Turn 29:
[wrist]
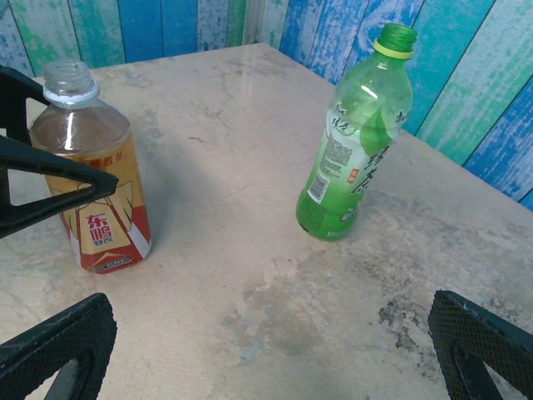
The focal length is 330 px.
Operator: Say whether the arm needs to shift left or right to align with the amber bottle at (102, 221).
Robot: left
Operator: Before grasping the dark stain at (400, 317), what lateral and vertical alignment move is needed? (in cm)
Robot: right by 12.8 cm, then down by 17.8 cm
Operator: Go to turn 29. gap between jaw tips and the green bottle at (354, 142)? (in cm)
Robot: ~20.9 cm
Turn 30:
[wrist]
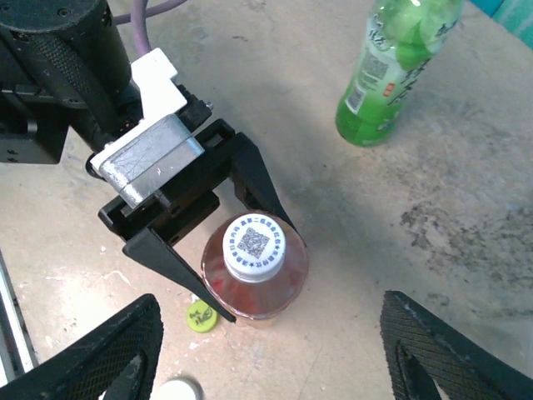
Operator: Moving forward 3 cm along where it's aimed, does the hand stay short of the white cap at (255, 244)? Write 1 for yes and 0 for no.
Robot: 1
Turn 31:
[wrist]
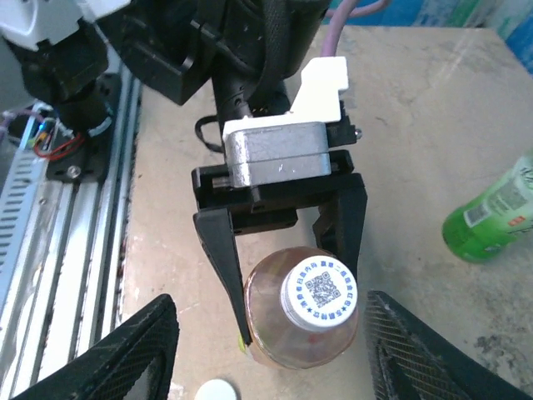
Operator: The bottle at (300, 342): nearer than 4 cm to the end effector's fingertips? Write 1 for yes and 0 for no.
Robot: 0
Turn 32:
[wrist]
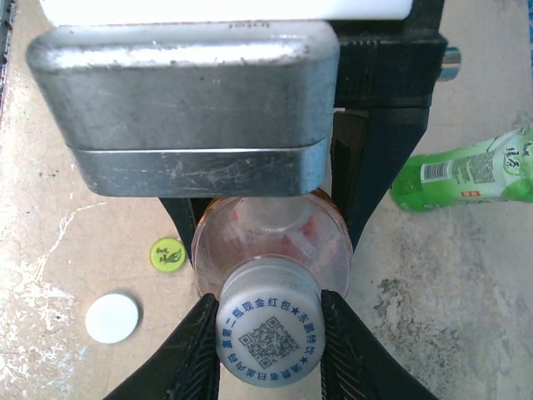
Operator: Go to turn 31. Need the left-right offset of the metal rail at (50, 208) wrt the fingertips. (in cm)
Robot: left by 26.4 cm
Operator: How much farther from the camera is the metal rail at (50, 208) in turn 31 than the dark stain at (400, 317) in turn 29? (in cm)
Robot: 6.9 cm
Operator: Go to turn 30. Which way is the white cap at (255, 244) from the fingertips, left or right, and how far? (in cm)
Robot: left by 0.8 cm
